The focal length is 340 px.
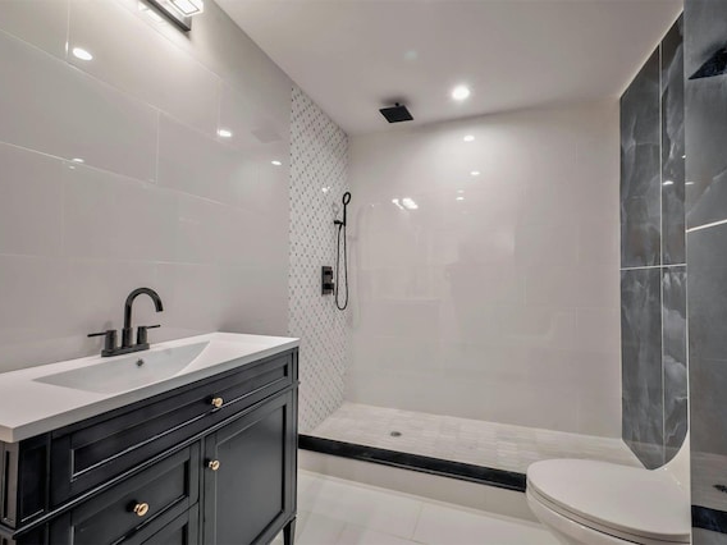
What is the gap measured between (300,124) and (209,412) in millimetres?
1881

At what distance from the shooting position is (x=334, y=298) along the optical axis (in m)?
2.79

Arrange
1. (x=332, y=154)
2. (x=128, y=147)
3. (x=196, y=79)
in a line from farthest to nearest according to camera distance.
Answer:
(x=332, y=154)
(x=196, y=79)
(x=128, y=147)

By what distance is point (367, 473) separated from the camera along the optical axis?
2.06 meters

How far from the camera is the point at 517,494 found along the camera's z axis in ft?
5.79

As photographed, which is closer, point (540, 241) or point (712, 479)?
point (712, 479)

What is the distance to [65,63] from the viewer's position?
3.62 feet

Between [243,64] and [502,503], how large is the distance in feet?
8.78

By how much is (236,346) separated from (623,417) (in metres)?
2.43

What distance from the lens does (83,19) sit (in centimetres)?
115

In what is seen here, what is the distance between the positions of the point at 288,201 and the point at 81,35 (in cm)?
117

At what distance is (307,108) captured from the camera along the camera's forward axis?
2.39 m

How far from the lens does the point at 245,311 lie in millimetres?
1820

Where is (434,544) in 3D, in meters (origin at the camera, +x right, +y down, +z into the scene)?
(0.33, 1.26, 1.58)

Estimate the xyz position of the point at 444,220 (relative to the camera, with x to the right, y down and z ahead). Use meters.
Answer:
(0.64, -0.41, 2.67)

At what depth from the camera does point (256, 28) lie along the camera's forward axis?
1.78 m

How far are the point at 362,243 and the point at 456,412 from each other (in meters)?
1.52

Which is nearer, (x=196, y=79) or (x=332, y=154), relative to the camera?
(x=196, y=79)

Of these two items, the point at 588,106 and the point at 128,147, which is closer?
the point at 128,147

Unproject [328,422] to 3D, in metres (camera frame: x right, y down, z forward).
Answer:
(-0.25, 1.09, 2.51)

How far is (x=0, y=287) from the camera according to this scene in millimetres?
962

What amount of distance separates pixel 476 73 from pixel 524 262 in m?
1.29

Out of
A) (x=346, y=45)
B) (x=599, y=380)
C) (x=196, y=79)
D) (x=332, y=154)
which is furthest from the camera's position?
(x=332, y=154)
